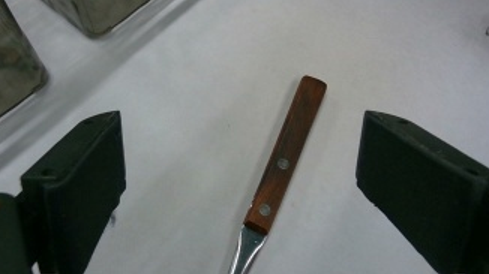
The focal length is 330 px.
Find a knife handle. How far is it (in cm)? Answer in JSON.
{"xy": [312, 87], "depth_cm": 19.8}
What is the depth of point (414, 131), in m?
0.083
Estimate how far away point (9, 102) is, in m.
0.177
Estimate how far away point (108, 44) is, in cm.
21.1
